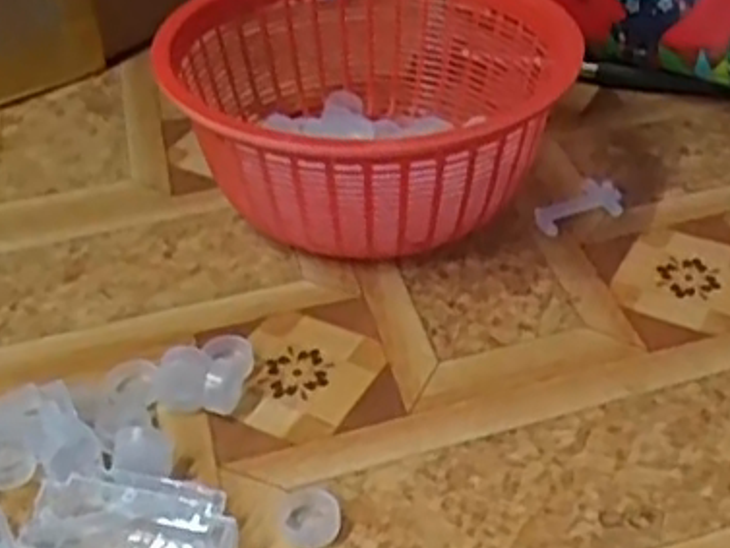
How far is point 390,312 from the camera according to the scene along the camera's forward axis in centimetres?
47.4

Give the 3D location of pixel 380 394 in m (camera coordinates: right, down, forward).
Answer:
(0.006, 0.047, 0.433)

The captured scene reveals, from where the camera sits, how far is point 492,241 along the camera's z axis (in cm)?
51.9

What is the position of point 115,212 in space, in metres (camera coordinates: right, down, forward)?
(-0.123, -0.030, 0.541)

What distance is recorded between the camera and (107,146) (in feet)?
1.946

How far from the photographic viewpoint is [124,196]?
55.5 centimetres

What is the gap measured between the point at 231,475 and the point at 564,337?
0.499ft

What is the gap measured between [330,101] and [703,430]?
0.282 metres

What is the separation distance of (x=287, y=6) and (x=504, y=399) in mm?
269

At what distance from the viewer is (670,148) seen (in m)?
0.609

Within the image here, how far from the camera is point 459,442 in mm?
408

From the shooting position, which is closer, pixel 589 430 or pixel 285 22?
pixel 589 430

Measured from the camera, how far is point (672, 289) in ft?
1.602

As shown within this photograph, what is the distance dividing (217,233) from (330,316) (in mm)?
87

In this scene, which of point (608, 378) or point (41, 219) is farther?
point (41, 219)

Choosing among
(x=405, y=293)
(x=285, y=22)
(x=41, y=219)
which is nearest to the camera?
(x=405, y=293)

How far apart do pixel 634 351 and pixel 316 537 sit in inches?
6.26

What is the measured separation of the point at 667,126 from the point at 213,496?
37.4cm

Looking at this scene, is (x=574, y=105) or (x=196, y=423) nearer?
(x=196, y=423)

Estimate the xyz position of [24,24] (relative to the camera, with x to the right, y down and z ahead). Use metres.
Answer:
(-0.191, -0.140, 0.617)

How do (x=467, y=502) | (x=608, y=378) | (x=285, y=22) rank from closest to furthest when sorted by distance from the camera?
(x=467, y=502) < (x=608, y=378) < (x=285, y=22)

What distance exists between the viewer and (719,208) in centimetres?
54.5

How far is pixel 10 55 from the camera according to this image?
0.620 m
